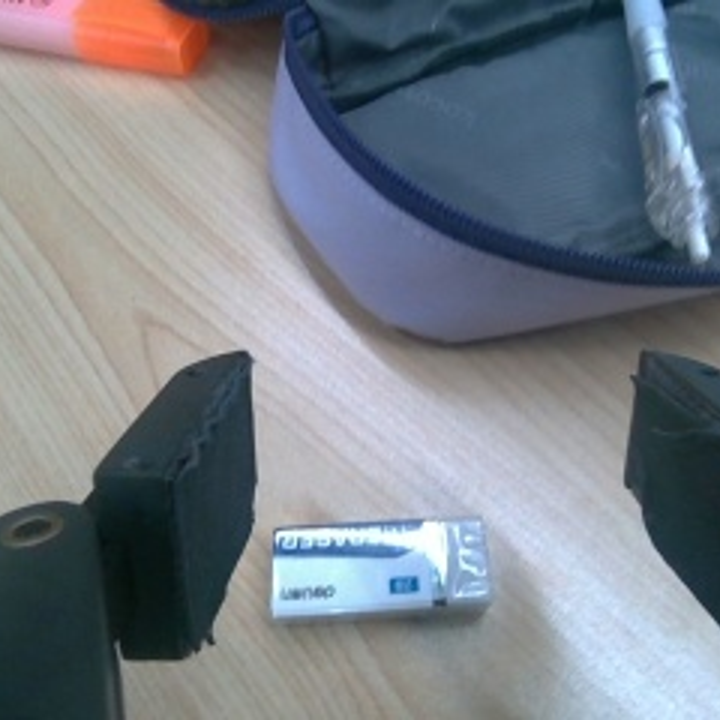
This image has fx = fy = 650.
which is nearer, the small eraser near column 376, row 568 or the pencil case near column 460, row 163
The small eraser, by the look of it.
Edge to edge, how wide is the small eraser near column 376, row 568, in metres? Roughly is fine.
0.02 m, roughly.
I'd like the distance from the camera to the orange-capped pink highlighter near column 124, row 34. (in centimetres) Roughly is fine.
That's 22 cm.
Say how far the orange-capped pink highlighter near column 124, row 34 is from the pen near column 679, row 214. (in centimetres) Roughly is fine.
Roughly 19 cm in a straight line.
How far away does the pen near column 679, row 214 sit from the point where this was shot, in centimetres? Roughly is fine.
Somewhere near 16 cm.
